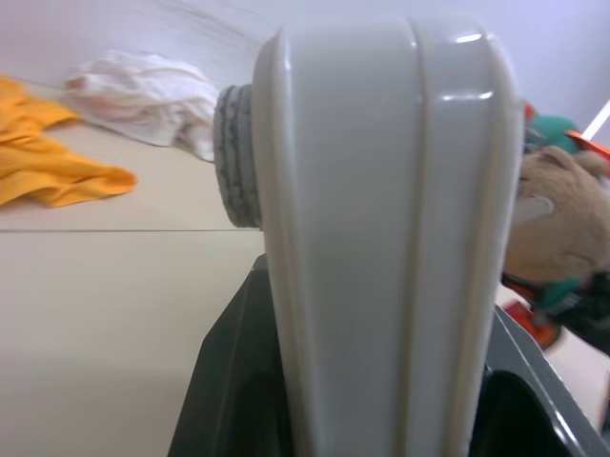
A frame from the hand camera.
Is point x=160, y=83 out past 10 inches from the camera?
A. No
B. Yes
B
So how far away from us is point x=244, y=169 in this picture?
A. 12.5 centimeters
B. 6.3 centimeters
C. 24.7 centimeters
B
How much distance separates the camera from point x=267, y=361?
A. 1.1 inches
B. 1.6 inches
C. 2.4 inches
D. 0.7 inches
C
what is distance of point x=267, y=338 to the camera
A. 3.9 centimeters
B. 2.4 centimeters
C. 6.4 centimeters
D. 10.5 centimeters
C
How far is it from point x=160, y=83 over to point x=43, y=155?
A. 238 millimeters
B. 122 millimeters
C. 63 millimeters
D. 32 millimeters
A
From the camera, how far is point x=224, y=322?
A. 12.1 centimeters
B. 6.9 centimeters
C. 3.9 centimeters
B
